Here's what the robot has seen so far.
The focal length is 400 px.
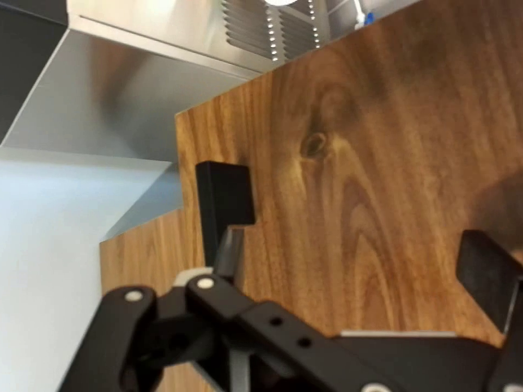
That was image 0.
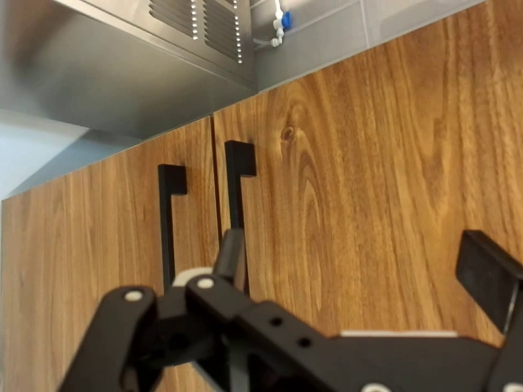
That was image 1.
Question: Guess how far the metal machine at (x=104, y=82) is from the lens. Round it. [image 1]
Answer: 70 cm

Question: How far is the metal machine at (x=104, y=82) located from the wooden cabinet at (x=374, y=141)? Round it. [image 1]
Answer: 54 cm

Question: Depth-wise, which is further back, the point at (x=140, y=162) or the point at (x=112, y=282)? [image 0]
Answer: the point at (x=140, y=162)

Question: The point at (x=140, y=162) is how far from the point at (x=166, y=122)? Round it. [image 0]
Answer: 29 cm

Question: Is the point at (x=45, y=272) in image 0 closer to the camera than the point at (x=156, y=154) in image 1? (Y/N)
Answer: N

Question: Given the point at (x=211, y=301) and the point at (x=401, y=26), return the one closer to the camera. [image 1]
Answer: the point at (x=211, y=301)

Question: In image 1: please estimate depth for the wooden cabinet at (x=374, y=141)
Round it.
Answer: 33 cm

